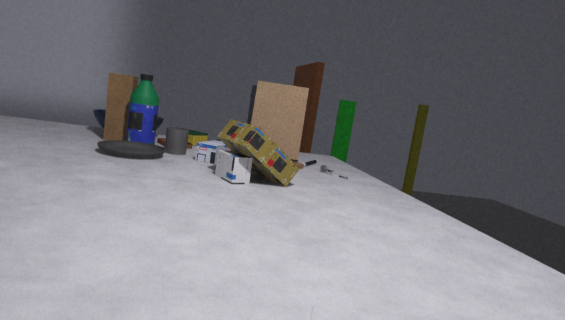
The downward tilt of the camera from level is 8 degrees.
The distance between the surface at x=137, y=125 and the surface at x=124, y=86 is 12.1 cm.
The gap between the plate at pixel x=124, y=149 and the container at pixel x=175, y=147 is 2.7 cm.
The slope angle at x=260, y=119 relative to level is 77 degrees.
